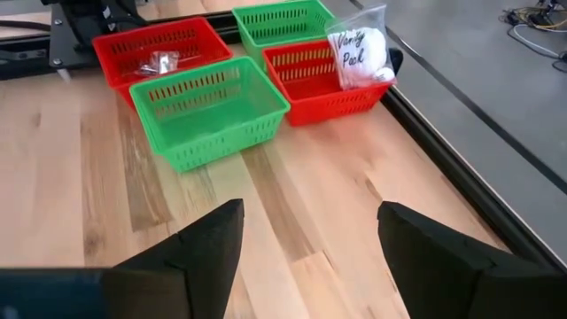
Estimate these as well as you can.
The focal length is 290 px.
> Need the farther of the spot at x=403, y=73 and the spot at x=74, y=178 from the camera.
The spot at x=403, y=73
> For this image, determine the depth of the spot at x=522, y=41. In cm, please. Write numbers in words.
Two hundred forty-six centimetres
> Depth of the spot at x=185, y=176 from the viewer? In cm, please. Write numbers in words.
Thirty-three centimetres
